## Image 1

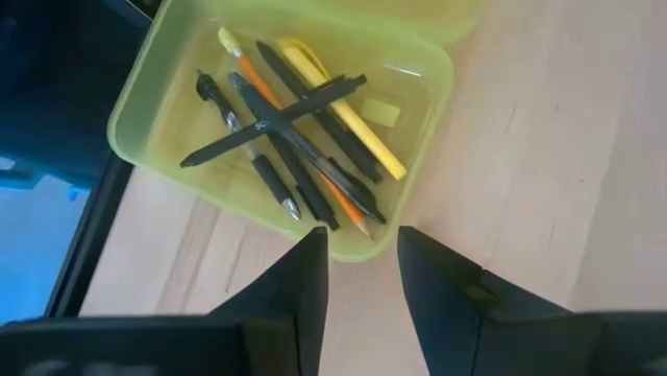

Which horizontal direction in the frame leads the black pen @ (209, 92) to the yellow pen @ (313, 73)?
Right
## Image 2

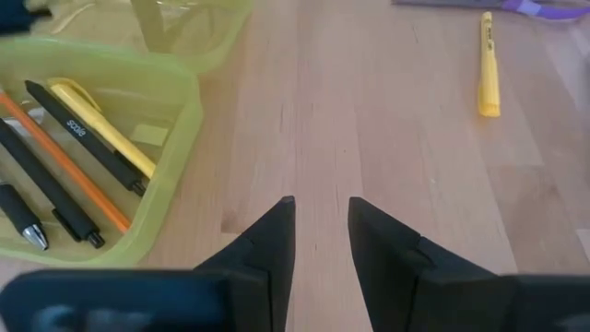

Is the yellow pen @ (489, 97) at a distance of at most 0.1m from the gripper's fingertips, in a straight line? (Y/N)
N
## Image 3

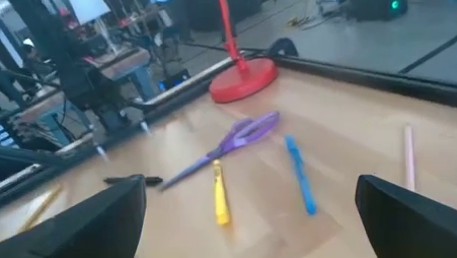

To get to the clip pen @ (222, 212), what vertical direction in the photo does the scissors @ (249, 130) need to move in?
Down
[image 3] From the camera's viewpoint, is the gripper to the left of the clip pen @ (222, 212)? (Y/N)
N
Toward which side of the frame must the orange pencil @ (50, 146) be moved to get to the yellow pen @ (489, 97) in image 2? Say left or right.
Right
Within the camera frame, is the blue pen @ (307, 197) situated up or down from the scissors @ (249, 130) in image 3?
Down
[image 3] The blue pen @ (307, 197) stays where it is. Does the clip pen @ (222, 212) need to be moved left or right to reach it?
Right
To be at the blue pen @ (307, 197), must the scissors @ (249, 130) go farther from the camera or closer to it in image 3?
Closer
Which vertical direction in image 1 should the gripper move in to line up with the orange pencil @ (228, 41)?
Up
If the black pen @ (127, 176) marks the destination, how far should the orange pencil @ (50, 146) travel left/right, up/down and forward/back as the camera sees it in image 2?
Right by 0.058m, down by 0.020m, back by 0.009m
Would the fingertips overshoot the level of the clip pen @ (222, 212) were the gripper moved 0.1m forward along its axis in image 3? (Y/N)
N
